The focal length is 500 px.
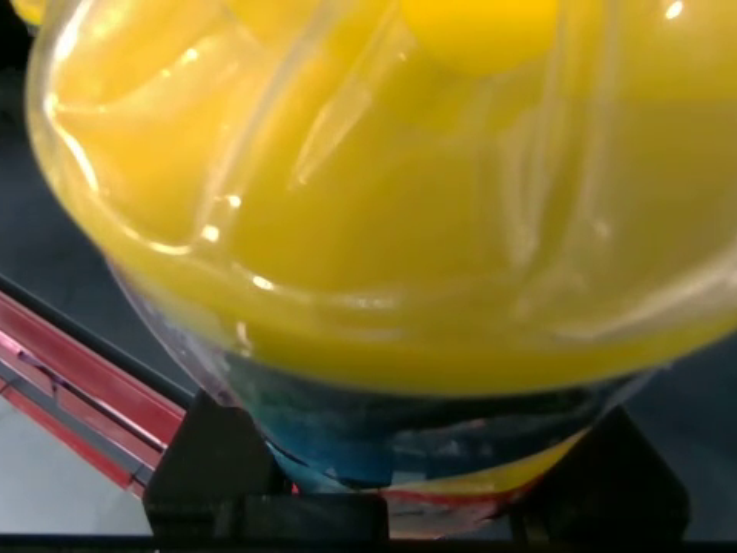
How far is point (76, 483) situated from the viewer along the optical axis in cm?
116.7

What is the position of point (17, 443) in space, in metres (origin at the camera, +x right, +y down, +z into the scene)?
(-0.882, 0.419, 1.225)

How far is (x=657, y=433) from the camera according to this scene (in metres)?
0.304

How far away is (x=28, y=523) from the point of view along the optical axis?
3.684 ft

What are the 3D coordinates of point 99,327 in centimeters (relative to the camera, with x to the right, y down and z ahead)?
(-18.9, 3.6, 34.5)

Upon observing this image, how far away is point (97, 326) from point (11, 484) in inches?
45.74

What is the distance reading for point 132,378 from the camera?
12.79 inches

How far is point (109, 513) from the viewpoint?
112.8cm

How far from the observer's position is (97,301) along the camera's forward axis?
0.361m

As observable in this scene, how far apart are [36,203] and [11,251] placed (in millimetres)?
57

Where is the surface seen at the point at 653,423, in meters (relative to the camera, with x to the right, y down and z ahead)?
(0.170, 0.088, 0.309)

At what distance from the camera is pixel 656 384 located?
326mm

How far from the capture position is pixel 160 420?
1.044 feet

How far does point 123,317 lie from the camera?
0.352 m

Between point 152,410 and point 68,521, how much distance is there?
42.61 inches
